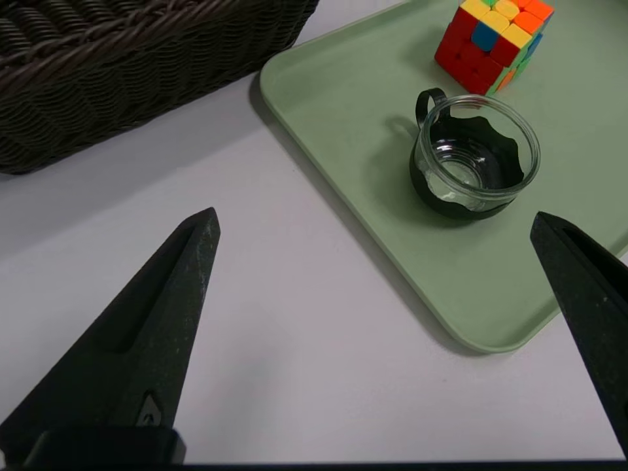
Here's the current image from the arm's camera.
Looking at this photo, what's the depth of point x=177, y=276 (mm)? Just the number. 95
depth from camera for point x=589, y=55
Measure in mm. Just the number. 365
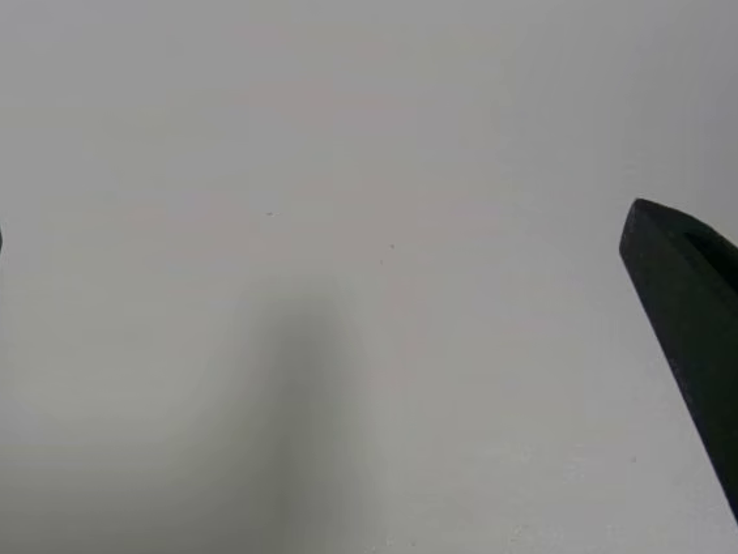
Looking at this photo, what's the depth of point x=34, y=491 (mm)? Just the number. 188
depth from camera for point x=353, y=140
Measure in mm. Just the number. 235
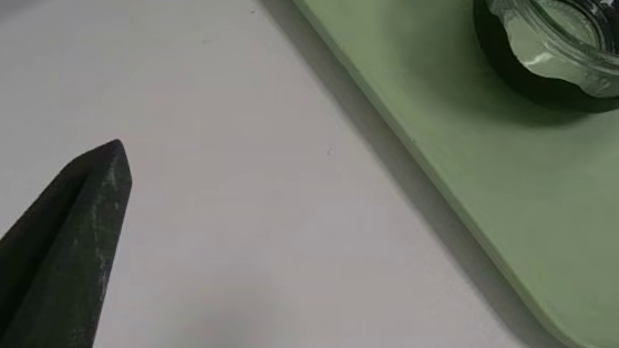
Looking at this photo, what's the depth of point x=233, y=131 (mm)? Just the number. 247
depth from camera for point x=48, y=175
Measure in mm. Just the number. 235
